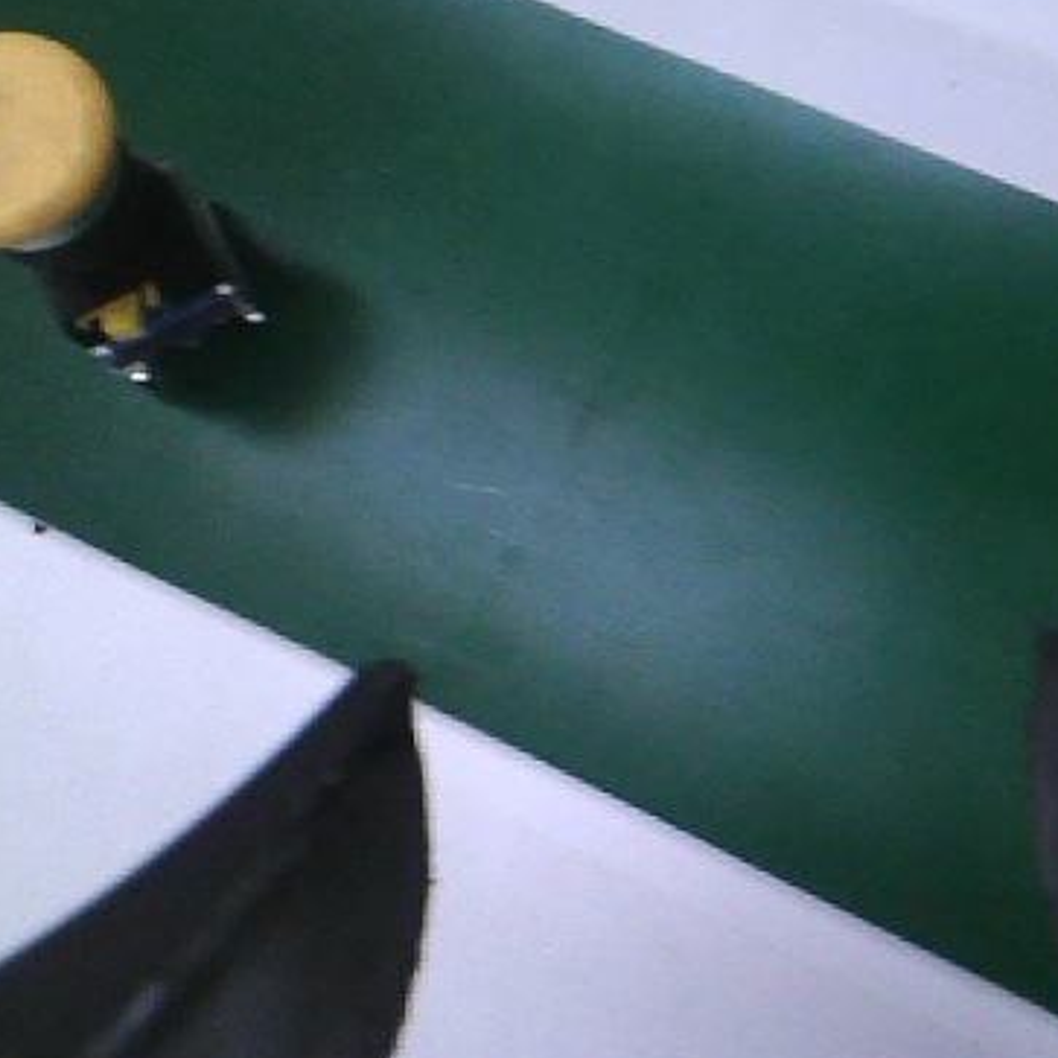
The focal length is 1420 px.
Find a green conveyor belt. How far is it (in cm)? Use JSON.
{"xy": [674, 409], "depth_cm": 29.3}
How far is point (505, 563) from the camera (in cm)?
28.6
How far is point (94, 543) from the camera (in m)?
0.288
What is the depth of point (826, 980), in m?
0.324
